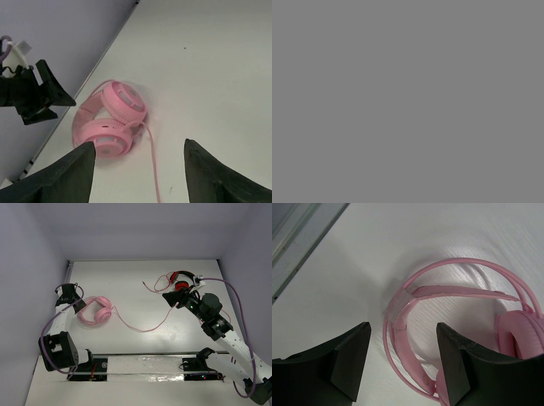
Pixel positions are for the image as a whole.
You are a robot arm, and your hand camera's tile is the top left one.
What distance separates the pink headphones at <109, 122> from the point at <248, 48>, in m? Tell me briefly.
Best guess: 0.306 meters.
Depth to the point at <126, 185>, please. (Unit: m) Tell me briefly.
Depth: 0.529 meters.
The pink headphones at <109, 122> closer than 0.3 meters to the lens? (yes/no)
no
